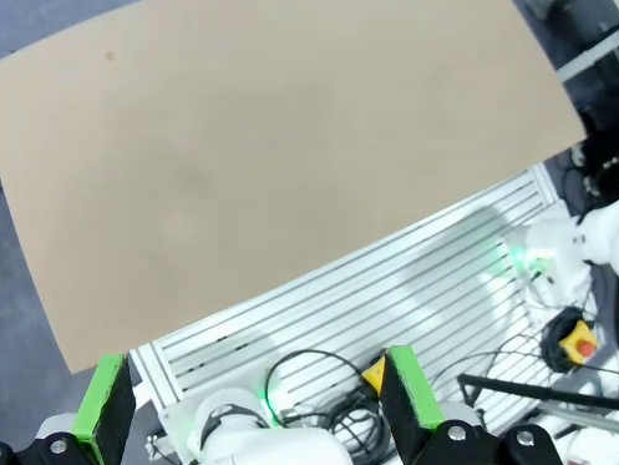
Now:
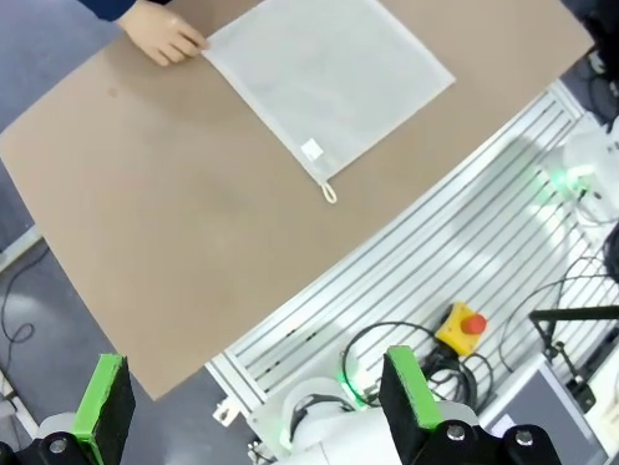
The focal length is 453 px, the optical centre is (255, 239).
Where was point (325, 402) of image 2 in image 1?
[241, 414]
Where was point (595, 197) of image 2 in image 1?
[548, 281]
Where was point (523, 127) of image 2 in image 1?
[495, 198]
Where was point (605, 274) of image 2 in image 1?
[539, 356]
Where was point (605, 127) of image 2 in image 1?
[576, 219]
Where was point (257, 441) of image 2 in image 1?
[158, 435]
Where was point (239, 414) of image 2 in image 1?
[149, 404]
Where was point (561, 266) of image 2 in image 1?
[498, 338]
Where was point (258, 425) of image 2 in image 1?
[168, 422]
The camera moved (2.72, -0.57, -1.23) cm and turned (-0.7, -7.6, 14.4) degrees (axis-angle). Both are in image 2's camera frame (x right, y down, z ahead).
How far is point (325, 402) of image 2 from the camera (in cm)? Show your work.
Match in image 1: (241, 414)
Lens distortion: too large to triangulate
Estimated depth ~ 68.9 cm
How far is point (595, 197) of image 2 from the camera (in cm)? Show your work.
Match in image 1: (548, 281)
Lens distortion: too large to triangulate
Estimated depth ~ 79.6 cm
